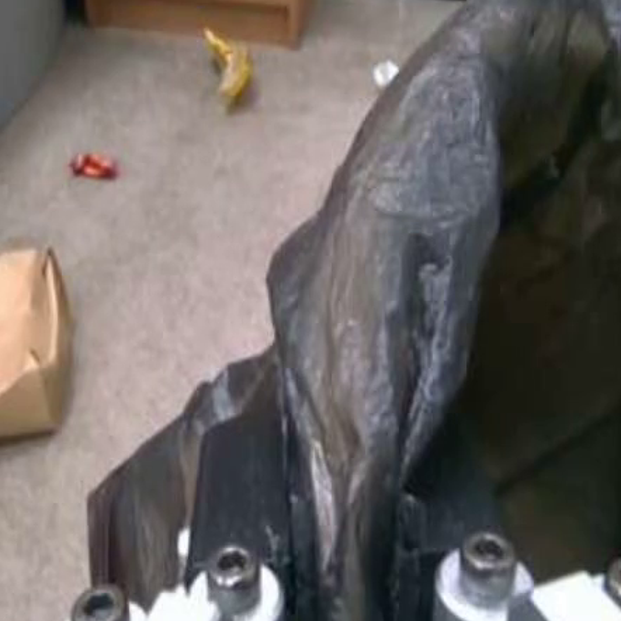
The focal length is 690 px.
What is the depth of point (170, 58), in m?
1.20
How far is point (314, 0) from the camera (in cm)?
139.5
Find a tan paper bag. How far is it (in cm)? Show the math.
Pixel: (27, 328)
Endpoints: (4, 438), (51, 250)
Apparent span = √((51 − 4)² + (438 − 250)²) = 194 px
Real span ≈ 17.7 cm
Depth = focal length × real span ÷ apparent span = 690 × 17.7 ÷ 194 = 63.0 cm
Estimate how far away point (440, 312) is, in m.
0.12
